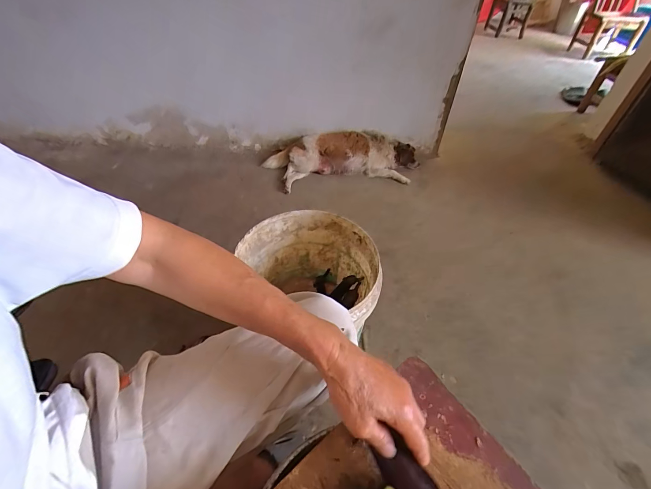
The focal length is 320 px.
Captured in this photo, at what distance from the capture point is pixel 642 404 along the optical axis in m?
0.763

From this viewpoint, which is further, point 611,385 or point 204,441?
point 611,385

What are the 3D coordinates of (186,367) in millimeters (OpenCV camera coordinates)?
(-180, 160, 413)

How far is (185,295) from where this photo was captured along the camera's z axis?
320 mm

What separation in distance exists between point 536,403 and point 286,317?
77.3 centimetres

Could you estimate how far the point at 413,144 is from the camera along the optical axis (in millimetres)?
1447

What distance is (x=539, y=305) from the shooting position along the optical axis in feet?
3.111

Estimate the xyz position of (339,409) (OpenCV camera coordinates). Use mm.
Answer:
(13, 154, 296)

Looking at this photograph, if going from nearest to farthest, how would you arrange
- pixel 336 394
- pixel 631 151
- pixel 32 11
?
1. pixel 336 394
2. pixel 32 11
3. pixel 631 151

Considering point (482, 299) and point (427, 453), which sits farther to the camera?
point (482, 299)

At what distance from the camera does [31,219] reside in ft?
0.667

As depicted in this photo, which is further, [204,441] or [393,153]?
[393,153]

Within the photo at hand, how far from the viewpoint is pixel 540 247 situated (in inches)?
41.63

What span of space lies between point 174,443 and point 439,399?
333 mm

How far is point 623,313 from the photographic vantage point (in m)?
0.928

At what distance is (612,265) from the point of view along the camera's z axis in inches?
40.80

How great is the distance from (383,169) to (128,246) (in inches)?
48.18

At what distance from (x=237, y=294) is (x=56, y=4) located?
4.946 ft

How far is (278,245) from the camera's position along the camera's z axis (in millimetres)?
740

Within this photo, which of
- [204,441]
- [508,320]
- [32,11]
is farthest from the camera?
[32,11]

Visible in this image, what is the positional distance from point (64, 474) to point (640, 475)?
99.6 centimetres

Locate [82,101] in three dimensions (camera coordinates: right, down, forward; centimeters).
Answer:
(-102.5, -60.3, 133.7)

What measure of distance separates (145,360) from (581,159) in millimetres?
1869
